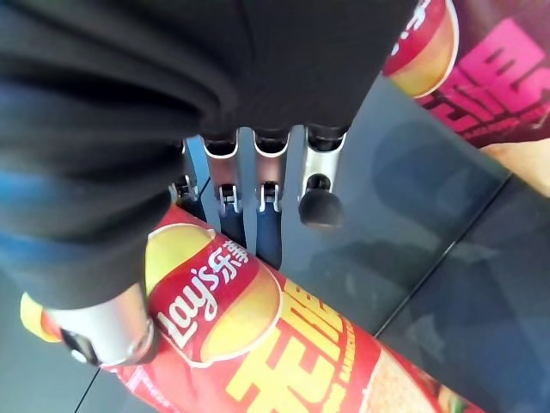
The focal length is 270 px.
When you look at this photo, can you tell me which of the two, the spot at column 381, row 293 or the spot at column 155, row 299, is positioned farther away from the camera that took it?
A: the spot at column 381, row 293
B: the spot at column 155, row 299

A: the spot at column 381, row 293

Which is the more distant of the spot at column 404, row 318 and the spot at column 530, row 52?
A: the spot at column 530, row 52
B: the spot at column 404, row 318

B: the spot at column 404, row 318

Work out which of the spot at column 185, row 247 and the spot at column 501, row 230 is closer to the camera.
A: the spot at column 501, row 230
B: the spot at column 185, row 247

B: the spot at column 185, row 247

